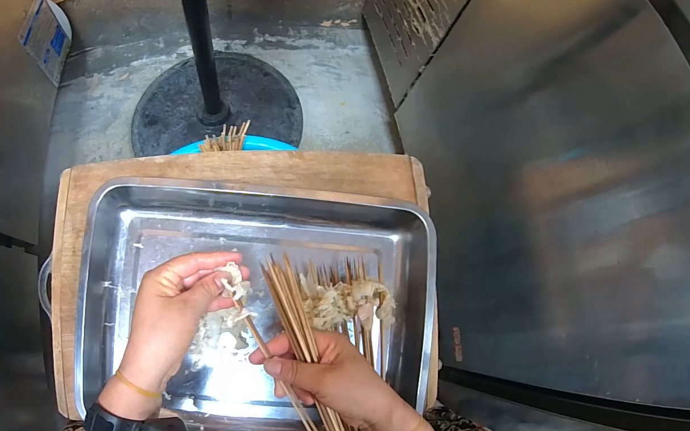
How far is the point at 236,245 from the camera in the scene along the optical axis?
0.375 m

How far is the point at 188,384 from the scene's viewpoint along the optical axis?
0.324 meters

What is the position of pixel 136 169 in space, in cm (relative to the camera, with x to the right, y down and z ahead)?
(-25.2, -6.4, 37.1)

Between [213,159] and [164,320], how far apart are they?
0.229 metres

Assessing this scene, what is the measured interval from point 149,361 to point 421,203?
367mm

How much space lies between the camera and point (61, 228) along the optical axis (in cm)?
32.6

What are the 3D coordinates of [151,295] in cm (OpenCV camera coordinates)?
(-14.9, 6.0, 23.6)

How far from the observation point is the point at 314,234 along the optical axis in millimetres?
401

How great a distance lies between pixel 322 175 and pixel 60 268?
1.138 ft

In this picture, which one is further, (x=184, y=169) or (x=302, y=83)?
(x=302, y=83)

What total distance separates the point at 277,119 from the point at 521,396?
728 mm

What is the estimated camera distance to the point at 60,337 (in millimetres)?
292

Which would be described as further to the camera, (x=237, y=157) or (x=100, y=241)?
(x=237, y=157)

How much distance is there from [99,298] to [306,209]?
0.258 meters

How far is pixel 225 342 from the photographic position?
1.133 ft

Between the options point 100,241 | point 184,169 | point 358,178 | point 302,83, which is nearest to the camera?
point 100,241

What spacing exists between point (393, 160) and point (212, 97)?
0.416 meters

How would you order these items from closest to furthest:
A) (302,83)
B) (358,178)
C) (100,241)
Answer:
(100,241) → (358,178) → (302,83)

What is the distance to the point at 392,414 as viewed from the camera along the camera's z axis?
10.06 inches

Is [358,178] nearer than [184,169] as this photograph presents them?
No

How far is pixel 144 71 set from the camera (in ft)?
2.561

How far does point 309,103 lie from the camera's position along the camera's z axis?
0.882m

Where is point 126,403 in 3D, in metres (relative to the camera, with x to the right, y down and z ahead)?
(-0.161, 0.140, 0.196)
